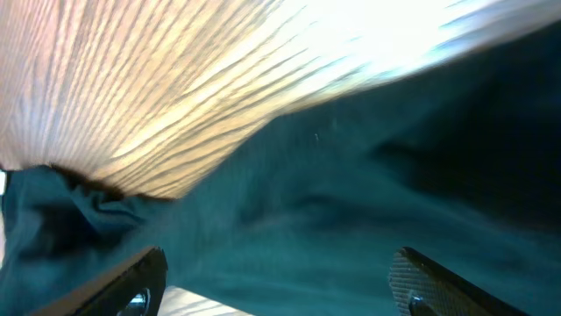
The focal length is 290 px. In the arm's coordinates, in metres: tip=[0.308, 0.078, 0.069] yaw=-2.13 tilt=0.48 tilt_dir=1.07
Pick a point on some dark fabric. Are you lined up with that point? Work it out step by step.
Dark fabric: at (415, 166)
Spot straight below the gripper: (343, 166)
Gap right in the image ≈ 0.036 m
Gap up in the image ≈ 0.007 m
Image right, in the arm's axes = (cos(yaw), sin(yaw)) = (cos(-2.13), sin(-2.13)) = (-0.531, -0.848)
Image up, in the arm's axes = (-sin(yaw), cos(yaw)) = (0.848, -0.531)
Move = gap right × image right + gap up × image up = 0.036 × (-0.531, -0.848) + 0.007 × (0.848, -0.531) = (-0.013, -0.034) m
Goal = tip + move = (0.308, 0.078) + (-0.013, -0.034) = (0.295, 0.044) m
Length of the move = √((-0.013)² + (-0.034)²) = 0.036 m
Lined up (within 0.02 m)? 0.036 ≥ 0.02, so no
